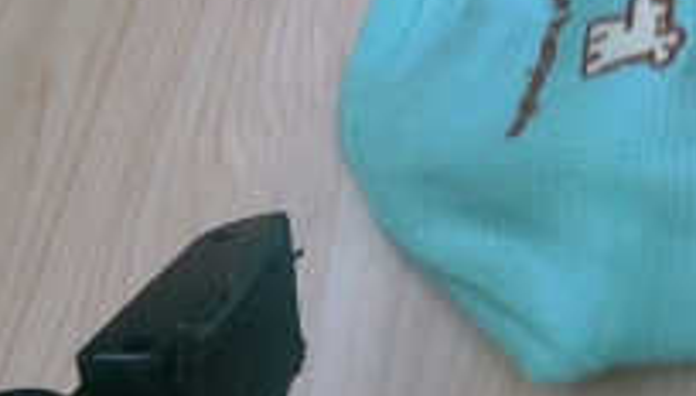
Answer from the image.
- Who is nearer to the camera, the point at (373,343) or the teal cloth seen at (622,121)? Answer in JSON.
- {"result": "teal cloth seen at (622,121)"}
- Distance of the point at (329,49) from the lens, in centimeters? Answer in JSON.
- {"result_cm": 22.7}
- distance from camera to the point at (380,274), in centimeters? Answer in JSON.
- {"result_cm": 20.1}
